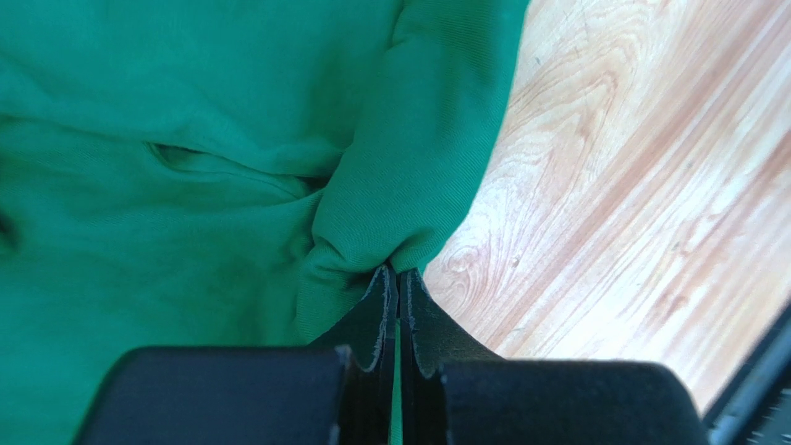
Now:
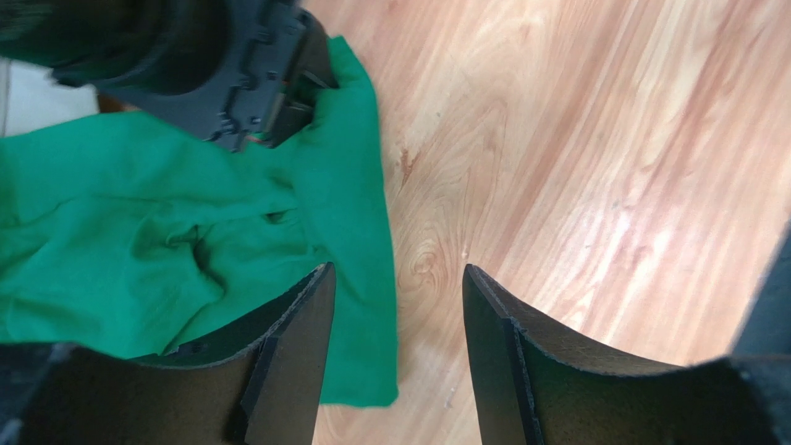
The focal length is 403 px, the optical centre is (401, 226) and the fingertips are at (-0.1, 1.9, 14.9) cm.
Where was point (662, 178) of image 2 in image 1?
[721, 231]
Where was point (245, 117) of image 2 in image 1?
out of view
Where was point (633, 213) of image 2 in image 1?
[686, 260]
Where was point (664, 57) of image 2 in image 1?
[768, 103]
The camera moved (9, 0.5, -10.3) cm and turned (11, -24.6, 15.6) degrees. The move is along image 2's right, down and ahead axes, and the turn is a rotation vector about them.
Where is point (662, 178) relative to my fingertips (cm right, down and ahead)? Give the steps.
Same point in image 1: (721, 231)
Lens distortion: small
Without the rotation = (721, 231) rotated by (-11, 24.6, -15.6) degrees = (1180, 157)
Disparity in x = 1180 - 662 = 518 px
Pixels from centre = 1180 - 401 = 779 px
Depth = (focal length × move right - pixels from centre × move ahead) / disparity = (403 × 9 - 779 × (-10.3)) / 518 = (3627 - (-8023.7)) / 518 = 11650.7 / 518 = 22.5 cm
Right of the camera ≈ 14.8 cm
Down from the camera ≈ -2.7 cm
Offset = (right, down, depth) - fingertips = (14.8, -2.7, 22.5) - (-0.1, 1.9, 14.9) = (14.9, -4.6, 7.6) cm
Is that point where the fingertips would close? no
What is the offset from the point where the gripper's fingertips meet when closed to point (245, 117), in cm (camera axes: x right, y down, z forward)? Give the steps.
Same point in image 1: out of view, so can't triangulate
Depth ≈ 17.2 cm
Right of the camera = (x - centre x) × depth / focal length = (245 - 401) × 17.2 / 403 = -6.7 cm
Down from the camera = (y - centre y) × depth / focal length = (117 - 226) × 17.2 / 403 = -4.7 cm
Offset = (right, down, depth) - fingertips = (-6.7, -4.7, 17.2) - (-0.1, 1.9, 14.9) = (-6.6, -6.6, 2.3) cm
Is that point where the fingertips would close? no
